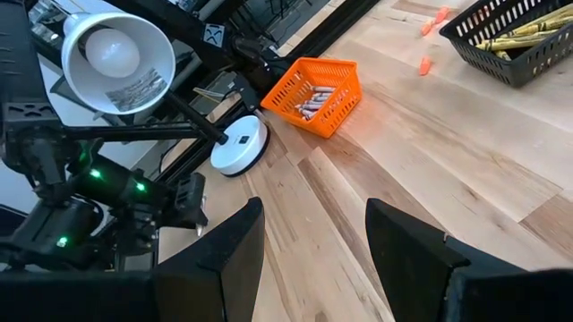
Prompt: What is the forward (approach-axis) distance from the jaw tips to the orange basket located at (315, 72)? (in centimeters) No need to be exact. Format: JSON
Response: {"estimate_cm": 43}

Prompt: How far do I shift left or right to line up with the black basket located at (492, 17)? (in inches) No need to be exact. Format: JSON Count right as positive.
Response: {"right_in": 9}

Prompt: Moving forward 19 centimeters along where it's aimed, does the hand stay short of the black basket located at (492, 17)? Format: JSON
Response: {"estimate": true}

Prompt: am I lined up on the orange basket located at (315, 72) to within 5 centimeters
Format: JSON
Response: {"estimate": true}

